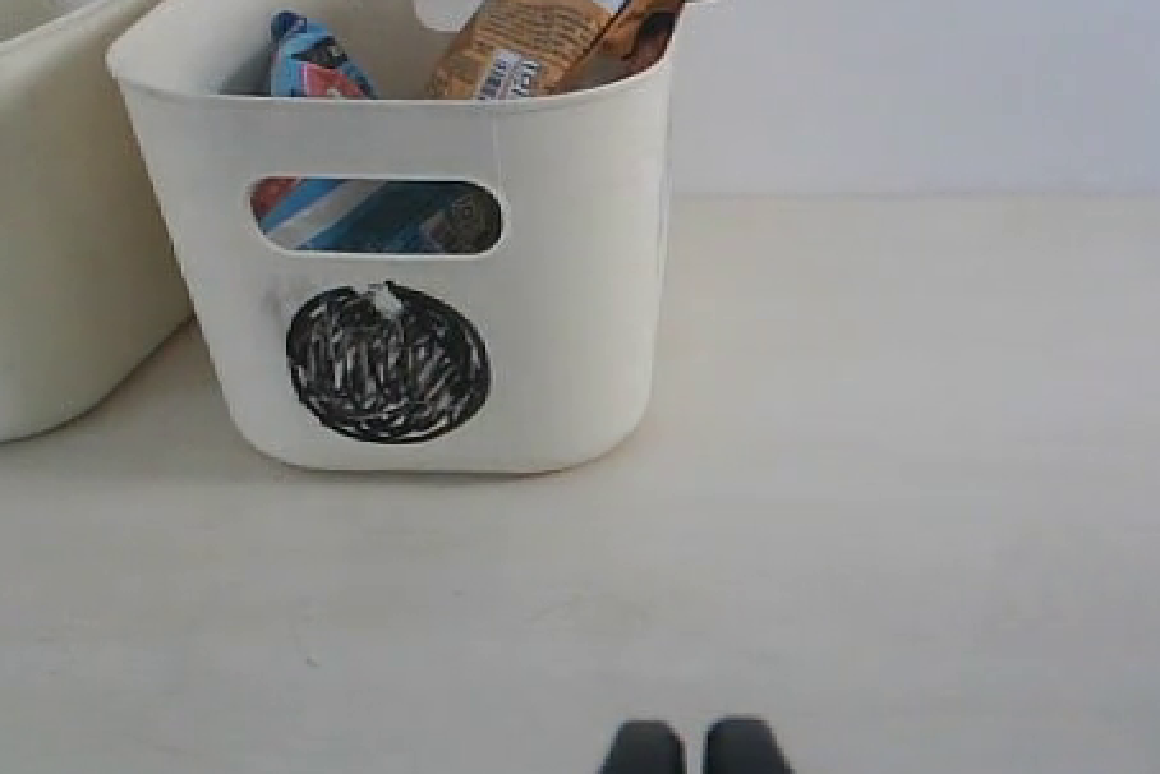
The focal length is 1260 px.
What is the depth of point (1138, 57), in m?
0.630
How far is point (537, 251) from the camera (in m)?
0.401
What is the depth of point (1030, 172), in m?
0.666
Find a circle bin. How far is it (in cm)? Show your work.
Pixel: (502, 358)
Edge pixels: (156, 186), (667, 197)
Size in pixels = sqrt((667 - 156)**2 + (197 - 186)**2) = 511 px
Real size ~ 16.4 cm
Distance = focal length * real size / size in pixels = 1260 * 16.4 / 511 = 40.4 cm
